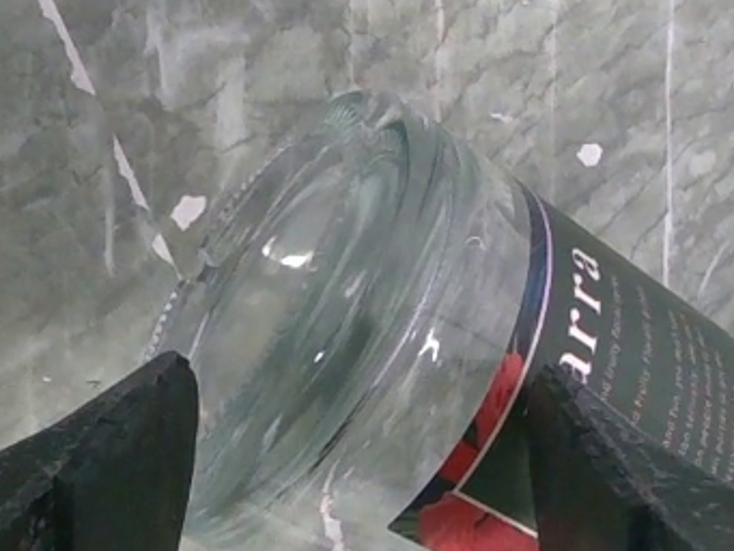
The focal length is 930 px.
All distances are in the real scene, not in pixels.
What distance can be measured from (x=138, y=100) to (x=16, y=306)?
5.4cm

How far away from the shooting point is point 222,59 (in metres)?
0.218

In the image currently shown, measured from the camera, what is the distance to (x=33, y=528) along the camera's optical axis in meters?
0.083

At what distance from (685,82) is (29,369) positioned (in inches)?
7.62

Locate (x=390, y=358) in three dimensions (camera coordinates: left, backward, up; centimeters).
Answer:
(-0.4, -14.5, -1.3)

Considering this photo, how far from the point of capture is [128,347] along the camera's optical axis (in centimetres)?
21.9

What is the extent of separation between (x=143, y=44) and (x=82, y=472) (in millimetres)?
138

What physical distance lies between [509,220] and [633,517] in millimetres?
80

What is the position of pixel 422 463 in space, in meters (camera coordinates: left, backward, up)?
(-0.009, -0.148, -0.030)

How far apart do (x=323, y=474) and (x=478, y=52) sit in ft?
0.444

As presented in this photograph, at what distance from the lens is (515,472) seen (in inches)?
5.98

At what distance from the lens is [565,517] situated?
0.118 m

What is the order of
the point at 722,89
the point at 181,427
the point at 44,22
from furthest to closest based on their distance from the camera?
the point at 722,89 → the point at 44,22 → the point at 181,427

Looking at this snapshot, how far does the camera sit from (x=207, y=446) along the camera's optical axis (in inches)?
5.88

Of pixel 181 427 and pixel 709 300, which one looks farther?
pixel 709 300

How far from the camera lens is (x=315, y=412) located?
14.6 centimetres

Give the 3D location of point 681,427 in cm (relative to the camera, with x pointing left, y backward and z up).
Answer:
(-5.7, -16.6, -2.7)

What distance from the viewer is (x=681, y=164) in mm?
270

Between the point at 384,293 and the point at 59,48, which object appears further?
the point at 59,48

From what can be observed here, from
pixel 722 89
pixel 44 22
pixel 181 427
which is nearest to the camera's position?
pixel 181 427

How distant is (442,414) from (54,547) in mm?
73

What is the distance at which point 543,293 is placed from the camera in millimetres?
156
